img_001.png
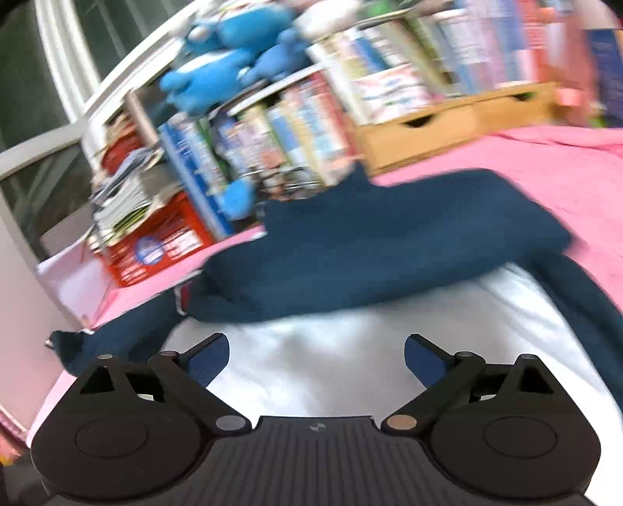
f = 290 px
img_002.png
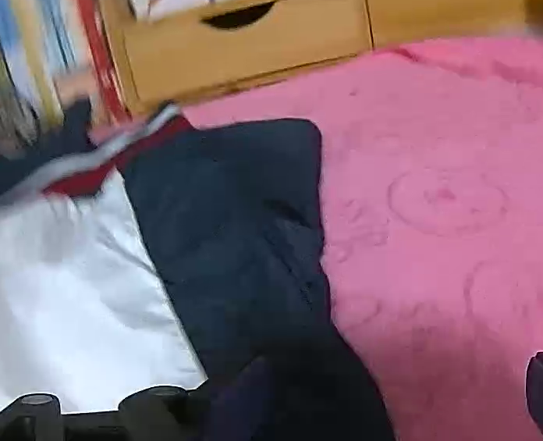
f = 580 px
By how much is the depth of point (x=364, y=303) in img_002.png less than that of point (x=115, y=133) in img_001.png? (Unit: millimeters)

327 mm

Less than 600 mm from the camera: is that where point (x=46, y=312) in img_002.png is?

yes

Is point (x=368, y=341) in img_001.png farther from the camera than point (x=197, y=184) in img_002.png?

no

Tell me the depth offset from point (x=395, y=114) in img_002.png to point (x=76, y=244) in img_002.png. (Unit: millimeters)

-157 mm

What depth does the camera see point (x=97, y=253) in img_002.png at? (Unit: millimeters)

242 mm

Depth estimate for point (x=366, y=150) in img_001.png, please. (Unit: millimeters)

506 mm

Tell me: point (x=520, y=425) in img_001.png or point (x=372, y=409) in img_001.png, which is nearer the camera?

point (x=520, y=425) in img_001.png

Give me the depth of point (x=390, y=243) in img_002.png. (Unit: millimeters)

271 mm

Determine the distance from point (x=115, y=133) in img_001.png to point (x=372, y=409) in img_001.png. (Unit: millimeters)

824 mm

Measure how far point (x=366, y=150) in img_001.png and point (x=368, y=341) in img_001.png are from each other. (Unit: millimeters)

421 mm

